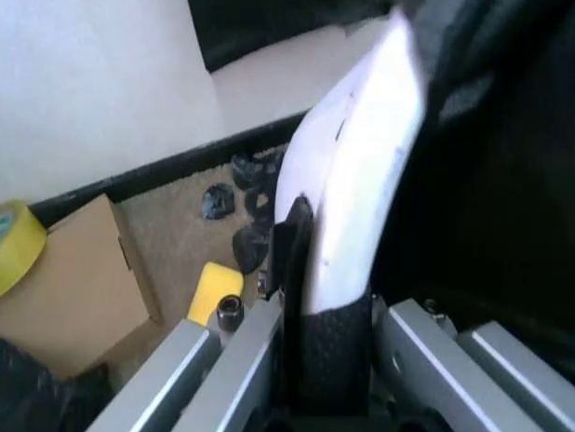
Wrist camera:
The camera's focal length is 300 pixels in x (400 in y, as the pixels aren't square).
- please estimate depth for the spot at pixel (32,355)
Report lengths in inches. Round it. Leave out the unit.
= 16
- From where the camera stands, is the spot at pixel (76,270) or the spot at pixel (178,8) closer?
= spot at pixel (178,8)
- Assess if the spot at pixel (59,117) is at a larger distance from the camera than the spot at pixel (50,238). Answer yes or no.
= No
- Depth of the spot at pixel (283,20) from the viewer, in inches? Round it. Leave out the unit.
= 14
- Please verify whether the lens is less than 20 inches from the spot at pixel (105,87). Answer yes or no.
= Yes
